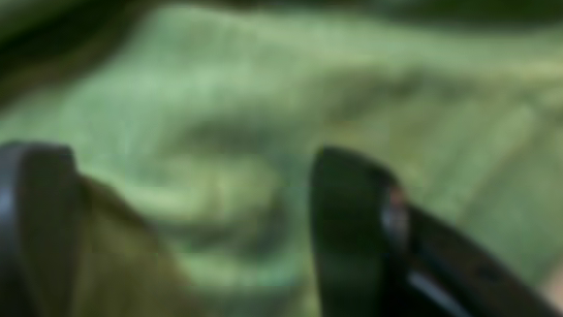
Input: whats closer to the camera point (393, 102) or point (455, 289)
Output: Point (455, 289)
Input: Please compute the straight-line distance between point (524, 219) and point (51, 18). Round it.
Output: 11 centimetres
Input: How far away from the viewer does point (51, 18) sit? Round it.
Output: 12 centimetres
